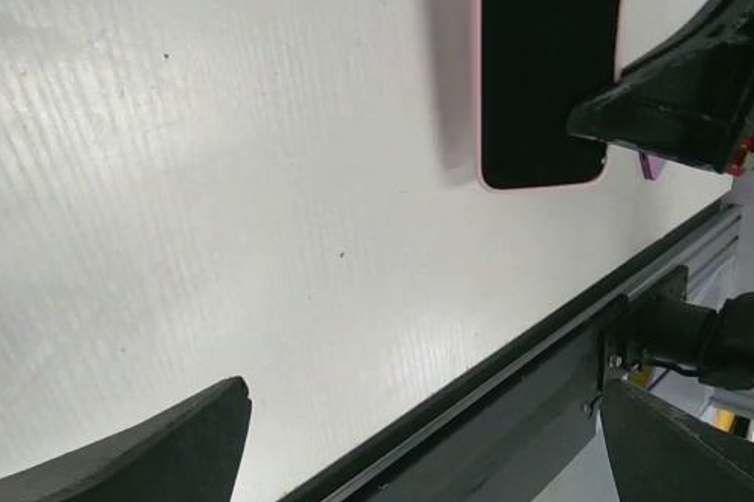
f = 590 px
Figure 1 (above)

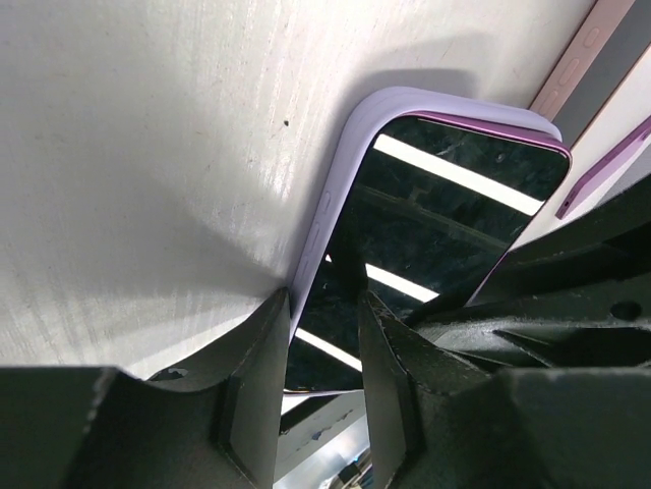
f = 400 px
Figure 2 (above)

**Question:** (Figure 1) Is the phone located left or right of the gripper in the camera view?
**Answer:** right

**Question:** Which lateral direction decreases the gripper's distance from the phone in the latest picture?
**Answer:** right

